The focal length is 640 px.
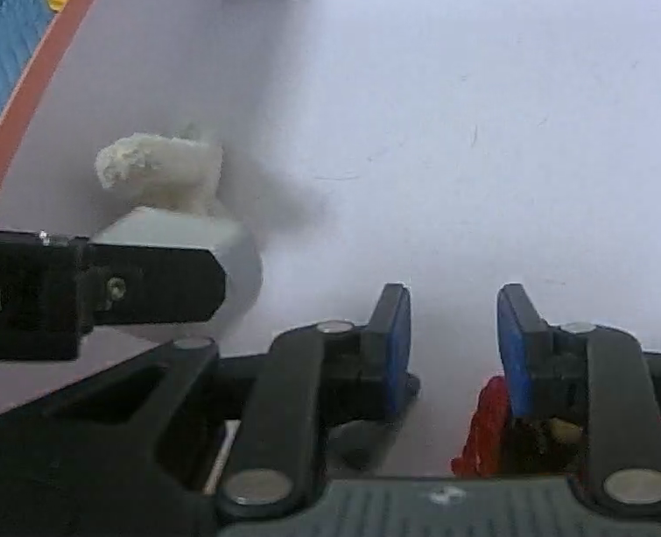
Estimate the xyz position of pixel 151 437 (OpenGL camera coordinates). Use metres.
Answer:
(-0.021, -0.020, -0.070)

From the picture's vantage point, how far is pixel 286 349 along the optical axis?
93 millimetres

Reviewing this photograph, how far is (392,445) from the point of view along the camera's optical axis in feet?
0.824

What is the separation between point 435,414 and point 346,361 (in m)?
0.166

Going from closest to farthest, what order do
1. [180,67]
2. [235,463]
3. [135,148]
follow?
[235,463]
[135,148]
[180,67]

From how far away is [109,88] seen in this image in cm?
28.9

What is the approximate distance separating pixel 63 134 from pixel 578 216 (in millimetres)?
232

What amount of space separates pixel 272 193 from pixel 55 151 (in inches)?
4.46

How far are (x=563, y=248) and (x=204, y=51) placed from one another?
24.0 cm

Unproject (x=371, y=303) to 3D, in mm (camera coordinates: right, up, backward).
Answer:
(18, -15, -285)

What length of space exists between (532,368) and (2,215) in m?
0.208

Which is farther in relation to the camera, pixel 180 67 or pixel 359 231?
pixel 180 67

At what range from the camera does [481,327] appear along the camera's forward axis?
26.8 cm

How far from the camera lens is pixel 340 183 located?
1.042 ft

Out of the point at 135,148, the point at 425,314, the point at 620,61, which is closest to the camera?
the point at 135,148

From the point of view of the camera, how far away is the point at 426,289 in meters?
0.282

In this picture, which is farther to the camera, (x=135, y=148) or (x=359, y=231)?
(x=359, y=231)

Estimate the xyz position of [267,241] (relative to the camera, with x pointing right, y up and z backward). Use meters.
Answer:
(-0.031, 0.013, -0.313)

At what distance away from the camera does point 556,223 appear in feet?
0.915

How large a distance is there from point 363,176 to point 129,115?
12.2 centimetres

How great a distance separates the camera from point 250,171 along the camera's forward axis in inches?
13.16

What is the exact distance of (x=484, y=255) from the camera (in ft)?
0.925

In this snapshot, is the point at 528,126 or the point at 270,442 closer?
the point at 270,442
